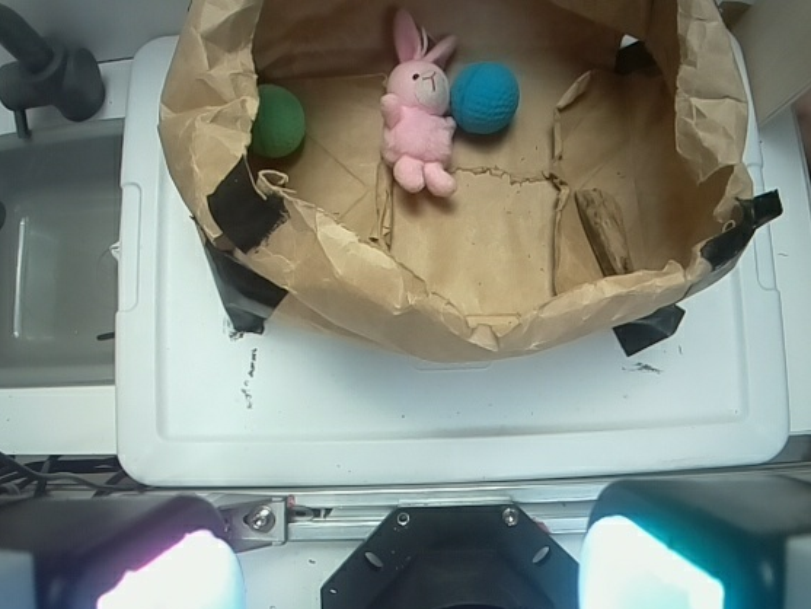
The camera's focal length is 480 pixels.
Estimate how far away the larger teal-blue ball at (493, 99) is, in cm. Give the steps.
Physical size: about 4.0 cm
Endpoints: (450, 99), (519, 99)
Apparent size = 519 - 450 = 69 px
Distance from the camera = focal length * physical size / apparent size = 480 * 4.0 / 69 = 27.8 cm
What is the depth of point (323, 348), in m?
0.295
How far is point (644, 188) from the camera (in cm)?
29.4
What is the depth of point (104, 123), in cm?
32.8
